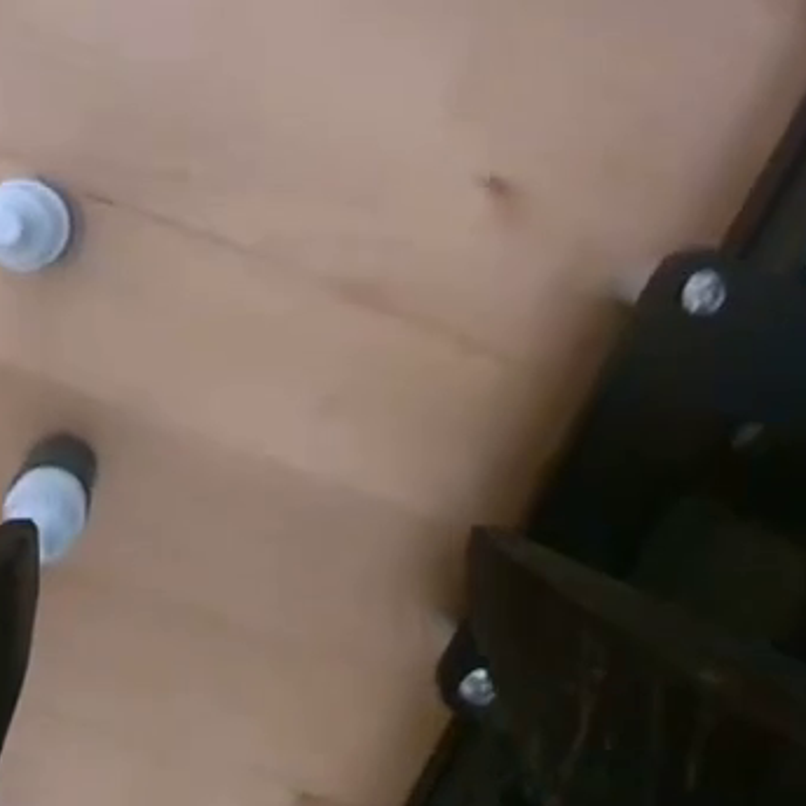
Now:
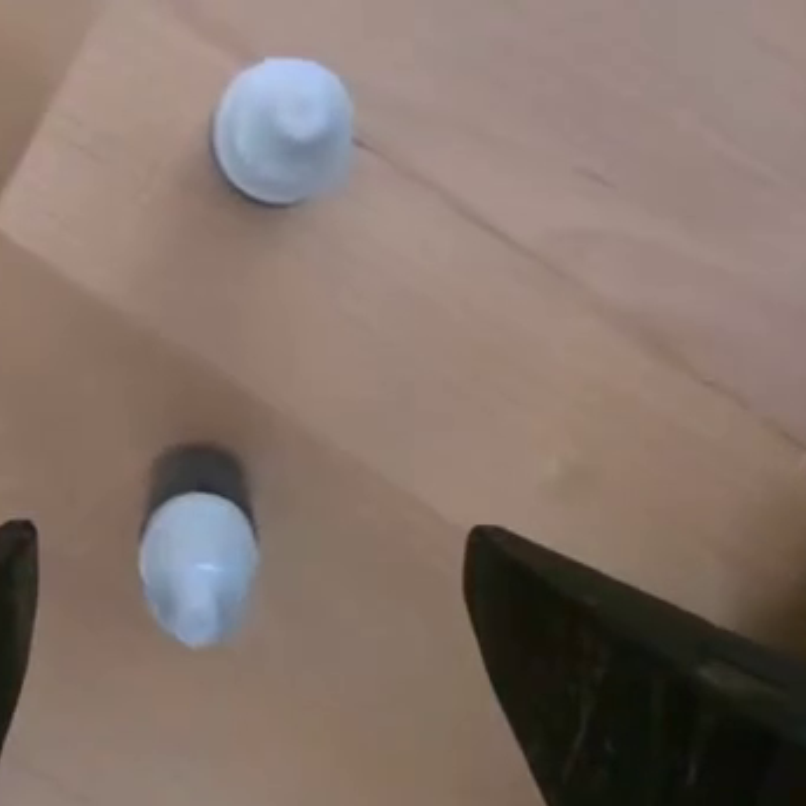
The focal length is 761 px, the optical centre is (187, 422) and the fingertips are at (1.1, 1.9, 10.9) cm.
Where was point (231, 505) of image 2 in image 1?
[64, 472]
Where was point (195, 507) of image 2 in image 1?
[38, 478]
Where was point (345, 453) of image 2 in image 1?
[158, 419]
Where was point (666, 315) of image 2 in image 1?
[362, 276]
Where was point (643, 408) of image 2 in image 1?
[364, 346]
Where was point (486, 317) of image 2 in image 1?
[233, 304]
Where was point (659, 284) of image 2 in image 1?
[350, 256]
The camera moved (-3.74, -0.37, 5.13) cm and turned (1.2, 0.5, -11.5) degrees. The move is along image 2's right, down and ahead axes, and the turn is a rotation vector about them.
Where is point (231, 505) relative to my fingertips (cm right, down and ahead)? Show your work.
Match in image 1: (64, 472)
Lens distortion: small
Without the rotation = (64, 472) rotated by (-1.2, -0.5, 11.5) degrees = (48, 462)
Disparity in x = 48 − 231 = -183 px
Pixels from centre = 48 − 187 = -139 px
Depth = (focal length × move right − pixels from centre × move ahead) / disparity = (761 × (-3.74) − (-139) × 5.13) / (-183) = (-2846.14 − (-713.07)) / (-183) = -2133.07 / (-183) = 11.7 cm
Right of the camera = (x − centre x) × depth / focal length = (231 − 187) × 11.7 / 761 = 0.7 cm
Down from the camera = (y − centre y) × depth / focal length = (505 − 422) × 11.7 / 761 = 1.3 cm
Offset = (right, down, depth) − fingertips = (0.7, 1.3, 11.7) − (1.1, 1.9, 10.9) = (-0.4, -0.6, 0.8) cm
Between the fingers? maybe
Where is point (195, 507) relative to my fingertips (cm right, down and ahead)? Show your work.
Match in image 1: (38, 478)
Lens distortion: small
Without the rotation = (38, 478) rotated by (-1.2, -0.5, 11.5) degrees = (21, 462)
Disparity in x = 21 − 195 = -174 px
Pixels from centre = 21 − 187 = -166 px
Depth = (focal length × move right − pixels from centre × move ahead) / disparity = (761 × (-3.74) − (-166) × 5.13) / (-174) = (-2846.14 − (-851.58)) / (-174) = -1994.56 / (-174) = 11.5 cm
Right of the camera = (x − centre x) × depth / focal length = (195 − 187) × 11.5 / 761 = 0.1 cm
Down from the camera = (y − centre y) × depth / focal length = (507 − 422) × 11.5 / 761 = 1.3 cm
Offset = (right, down, depth) − fingertips = (0.1, 1.3, 11.5) − (1.1, 1.9, 10.9) = (-1.0, -0.6, 0.6) cm
Between the fingers? maybe
